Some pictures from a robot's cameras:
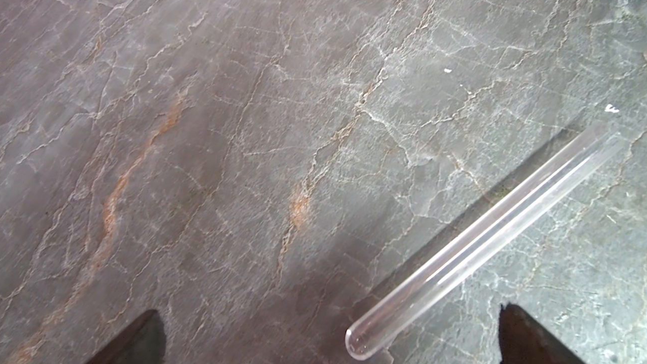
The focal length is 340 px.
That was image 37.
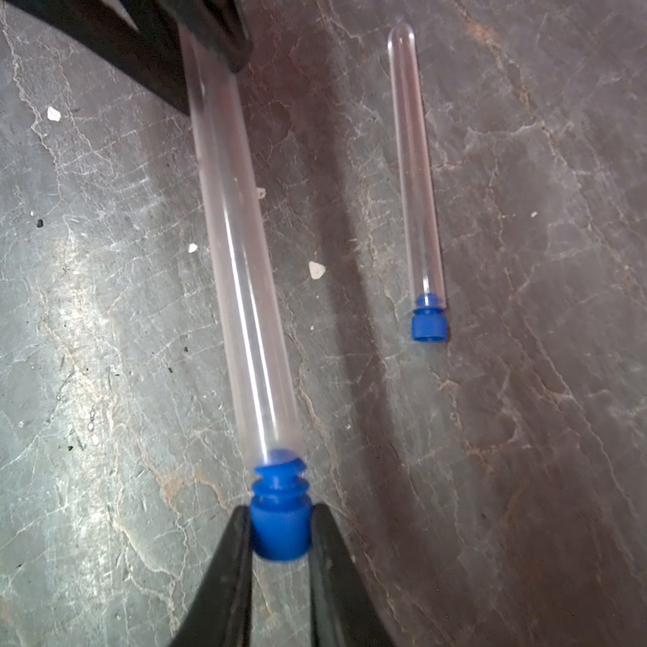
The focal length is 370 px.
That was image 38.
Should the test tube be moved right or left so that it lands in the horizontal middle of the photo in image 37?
left
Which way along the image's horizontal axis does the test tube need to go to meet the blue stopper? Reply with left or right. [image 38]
left
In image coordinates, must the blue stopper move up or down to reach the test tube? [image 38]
up
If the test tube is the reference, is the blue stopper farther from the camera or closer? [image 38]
closer
